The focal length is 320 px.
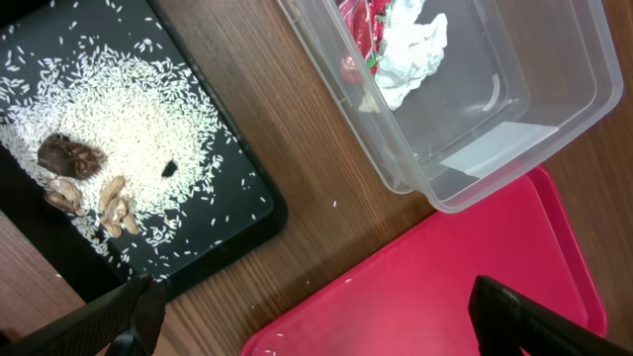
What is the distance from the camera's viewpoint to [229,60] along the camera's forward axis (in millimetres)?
291

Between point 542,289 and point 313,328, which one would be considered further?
point 542,289

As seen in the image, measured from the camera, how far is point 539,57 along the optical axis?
0.300 m

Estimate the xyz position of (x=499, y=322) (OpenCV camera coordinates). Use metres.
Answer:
(0.046, 0.036, 0.080)

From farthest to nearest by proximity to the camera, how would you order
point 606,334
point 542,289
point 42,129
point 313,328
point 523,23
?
point 606,334, point 542,289, point 313,328, point 523,23, point 42,129

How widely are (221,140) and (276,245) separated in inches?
4.65

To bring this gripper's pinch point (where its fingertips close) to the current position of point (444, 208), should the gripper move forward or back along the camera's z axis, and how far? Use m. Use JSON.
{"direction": "forward", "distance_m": 0.143}

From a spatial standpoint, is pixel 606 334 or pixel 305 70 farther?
pixel 606 334

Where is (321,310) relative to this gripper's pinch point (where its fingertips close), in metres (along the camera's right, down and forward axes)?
(0.006, 0.110, 0.255)

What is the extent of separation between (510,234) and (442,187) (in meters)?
0.184

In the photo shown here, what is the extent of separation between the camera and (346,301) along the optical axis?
0.355 m

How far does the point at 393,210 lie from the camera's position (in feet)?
1.141

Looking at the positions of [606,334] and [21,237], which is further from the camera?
[606,334]

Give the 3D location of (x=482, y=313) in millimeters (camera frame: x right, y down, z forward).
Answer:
(46, 38, 89)

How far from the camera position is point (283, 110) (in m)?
0.307

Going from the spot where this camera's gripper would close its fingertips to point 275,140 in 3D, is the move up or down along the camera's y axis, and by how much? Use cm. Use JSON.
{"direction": "up", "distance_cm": 7.1}

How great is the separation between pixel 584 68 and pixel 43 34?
1.453ft

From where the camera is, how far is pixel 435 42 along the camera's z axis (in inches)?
11.61

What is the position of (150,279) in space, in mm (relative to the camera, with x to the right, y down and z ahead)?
(-47, 29, 91)

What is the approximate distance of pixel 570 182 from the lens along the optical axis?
389mm

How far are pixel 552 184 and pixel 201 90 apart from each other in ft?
1.294

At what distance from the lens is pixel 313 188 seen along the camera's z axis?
326 mm

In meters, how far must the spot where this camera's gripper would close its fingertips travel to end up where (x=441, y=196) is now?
0.182

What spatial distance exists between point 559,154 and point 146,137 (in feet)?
1.480

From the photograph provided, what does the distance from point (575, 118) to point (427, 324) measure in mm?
267

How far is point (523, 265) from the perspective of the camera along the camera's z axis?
15.54 inches

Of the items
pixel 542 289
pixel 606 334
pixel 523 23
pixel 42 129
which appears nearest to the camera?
pixel 42 129
